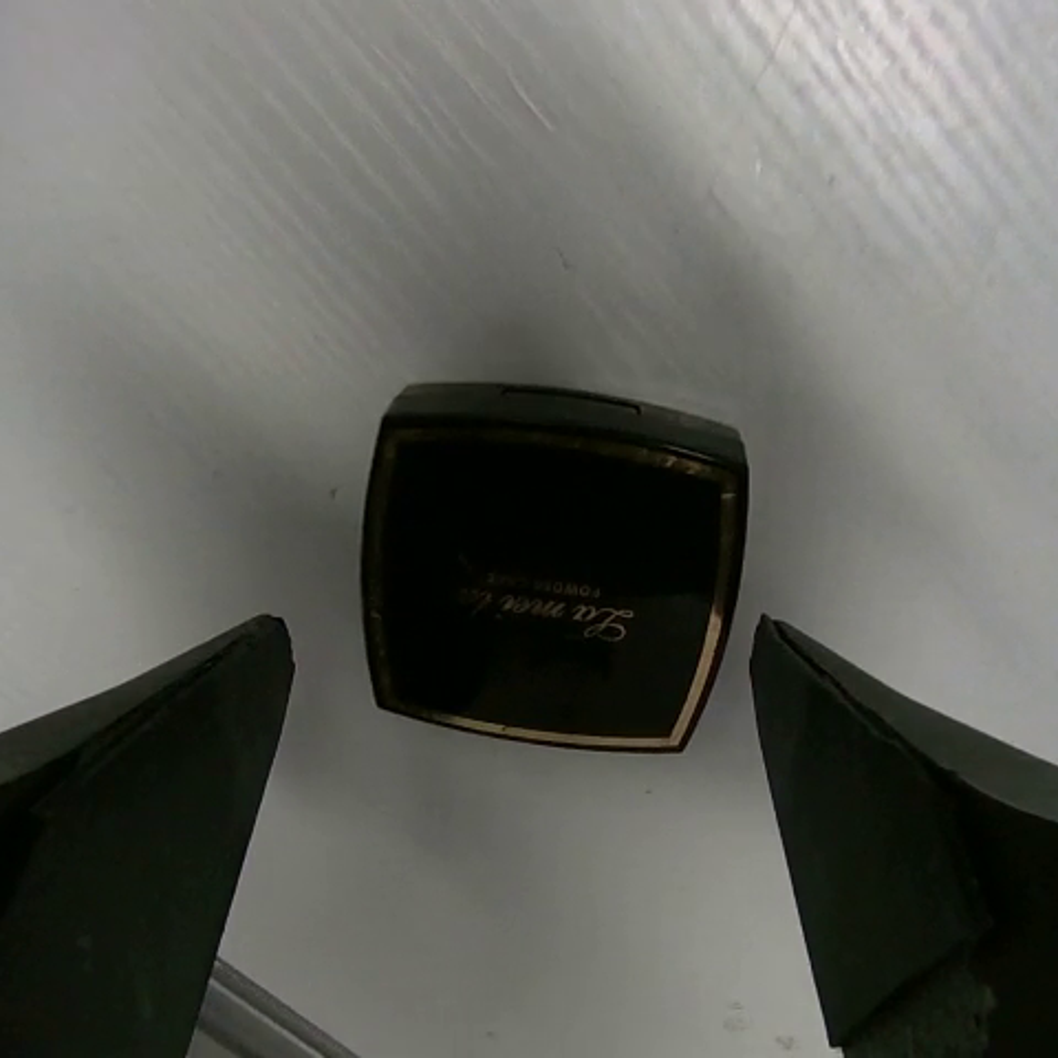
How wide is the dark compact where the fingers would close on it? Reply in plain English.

From the image, the width of the dark compact is estimated at 65mm.

